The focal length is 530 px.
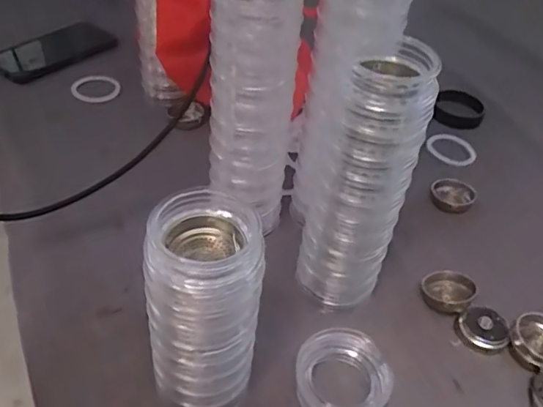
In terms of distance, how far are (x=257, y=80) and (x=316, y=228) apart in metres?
0.124

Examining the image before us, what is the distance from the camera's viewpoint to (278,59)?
39.9 centimetres

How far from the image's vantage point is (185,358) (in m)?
0.328

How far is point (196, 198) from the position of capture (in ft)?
1.029

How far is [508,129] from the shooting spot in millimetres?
696

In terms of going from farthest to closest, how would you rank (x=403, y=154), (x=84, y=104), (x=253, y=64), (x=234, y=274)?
1. (x=84, y=104)
2. (x=253, y=64)
3. (x=403, y=154)
4. (x=234, y=274)

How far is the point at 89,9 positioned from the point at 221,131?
0.623m

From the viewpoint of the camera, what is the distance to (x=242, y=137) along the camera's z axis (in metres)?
0.441

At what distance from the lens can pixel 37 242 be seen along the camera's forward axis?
0.487 metres

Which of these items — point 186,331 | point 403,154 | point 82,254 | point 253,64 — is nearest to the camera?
point 186,331

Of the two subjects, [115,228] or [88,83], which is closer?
[115,228]

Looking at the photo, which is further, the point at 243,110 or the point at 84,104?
the point at 84,104

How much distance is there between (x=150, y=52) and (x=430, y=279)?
420 millimetres

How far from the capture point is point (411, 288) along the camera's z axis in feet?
1.540

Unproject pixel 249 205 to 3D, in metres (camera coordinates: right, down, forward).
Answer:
(-0.020, 0.002, 0.482)

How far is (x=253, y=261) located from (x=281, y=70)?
0.179 meters

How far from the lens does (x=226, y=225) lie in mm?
315

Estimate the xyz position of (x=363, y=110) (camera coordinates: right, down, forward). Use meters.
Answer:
(0.056, -0.058, 0.329)

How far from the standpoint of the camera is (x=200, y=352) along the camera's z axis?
1.040 feet

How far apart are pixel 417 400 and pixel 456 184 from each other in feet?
0.855

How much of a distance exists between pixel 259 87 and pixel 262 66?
0.017 m

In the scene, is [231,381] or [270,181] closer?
[231,381]

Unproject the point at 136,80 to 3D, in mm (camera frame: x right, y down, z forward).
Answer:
(-180, -165, 713)
